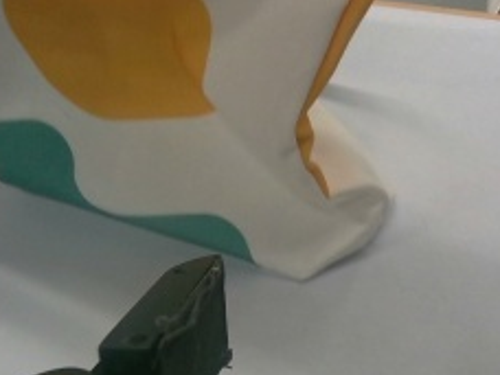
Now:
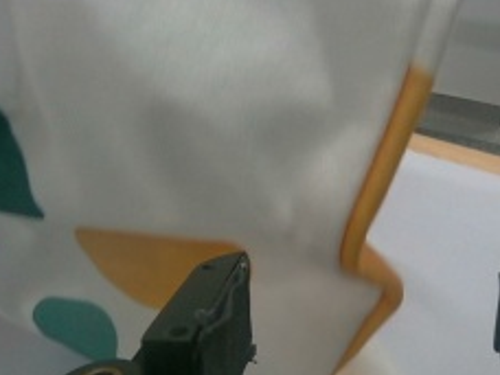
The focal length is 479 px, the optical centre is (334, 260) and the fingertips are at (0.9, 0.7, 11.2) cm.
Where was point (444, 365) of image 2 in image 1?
[436, 175]
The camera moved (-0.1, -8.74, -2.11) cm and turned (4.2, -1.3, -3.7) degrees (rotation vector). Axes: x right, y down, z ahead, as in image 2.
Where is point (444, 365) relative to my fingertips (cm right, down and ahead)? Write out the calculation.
In image 1: (436, 175)
Lens distortion: small
Corrected for the turn = (436, 175) rotated by (-4.2, 1.3, 3.7) degrees = (450, 217)
Disparity in y = 217 - 365 = -148 px
Pixels from centre = 217 - 260 = -43 px
Depth = (focal length * move down - pixels from centre * move ahead) / disparity = (479 * (-8.74) - (-43) * (-2.11)) / (-148) = (-4186.46 - 90.73) / (-148) = -4277.19 / (-148) = 28.9 cm
Right of the camera = (x - centre x) * depth / focal length = (444 - 334) * 28.9 / 479 = 6.6 cm
Down from the camera = (y - centre y) * depth / focal length = (365 - 260) * 28.9 / 479 = 6.3 cm
Offset = (right, down, depth) - fingertips = (6.6, 6.3, 28.9) - (0.9, 0.7, 11.2) = (5.7, 5.6, 17.7) cm
Would closing now pinch that exact spot? no
